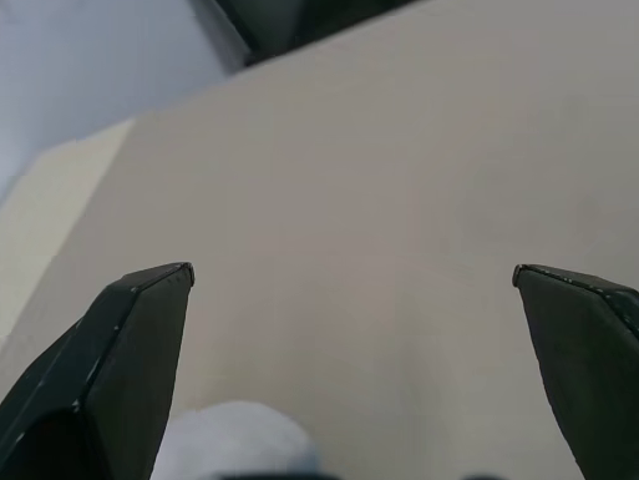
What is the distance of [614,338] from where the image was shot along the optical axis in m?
0.07

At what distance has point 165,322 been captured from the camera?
0.09m

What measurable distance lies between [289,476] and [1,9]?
0.92 metres

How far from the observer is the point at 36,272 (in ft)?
1.55

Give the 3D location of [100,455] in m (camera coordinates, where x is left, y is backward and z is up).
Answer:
(0.028, -0.062, -0.027)

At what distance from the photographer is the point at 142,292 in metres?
0.08

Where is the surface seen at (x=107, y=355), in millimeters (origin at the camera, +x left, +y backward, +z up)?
(27, -64, -15)

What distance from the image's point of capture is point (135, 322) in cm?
7.1

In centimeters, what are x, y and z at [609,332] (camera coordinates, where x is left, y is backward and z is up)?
(-4.3, -7.2, -1.4)

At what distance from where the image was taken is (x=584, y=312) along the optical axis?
0.260 ft

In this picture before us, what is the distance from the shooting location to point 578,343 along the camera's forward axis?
0.08 metres

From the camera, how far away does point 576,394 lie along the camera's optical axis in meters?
0.08

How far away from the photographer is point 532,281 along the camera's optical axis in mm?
99
